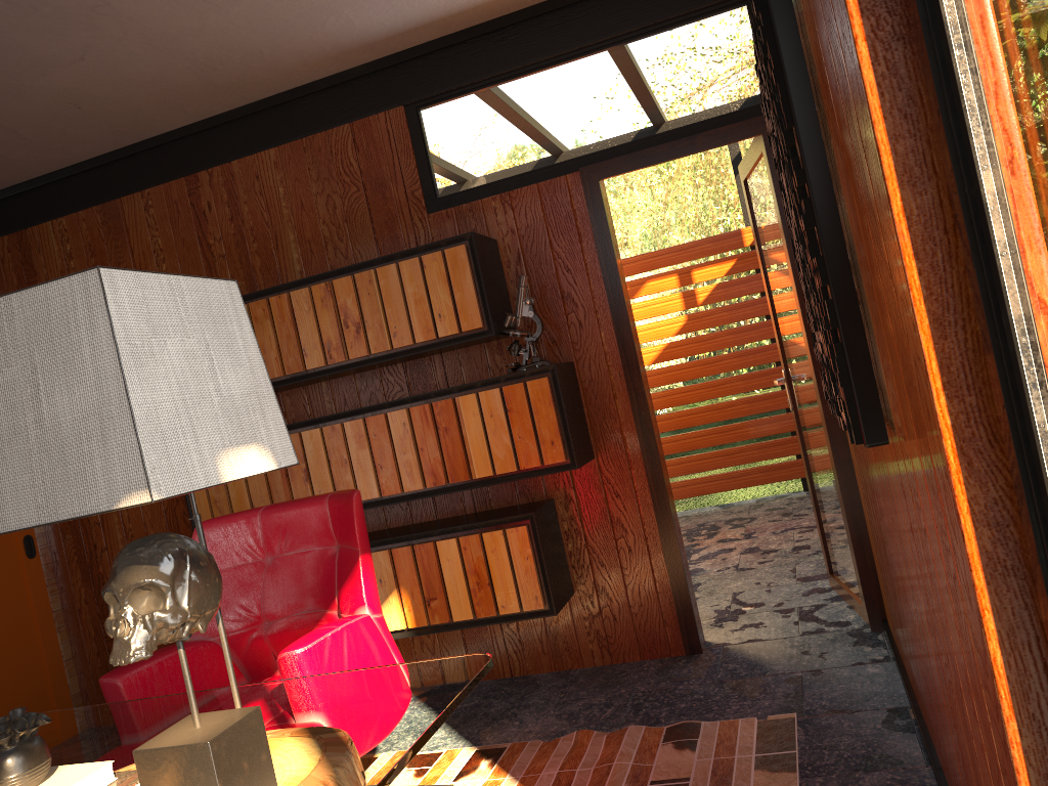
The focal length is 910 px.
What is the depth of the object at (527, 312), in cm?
340.8
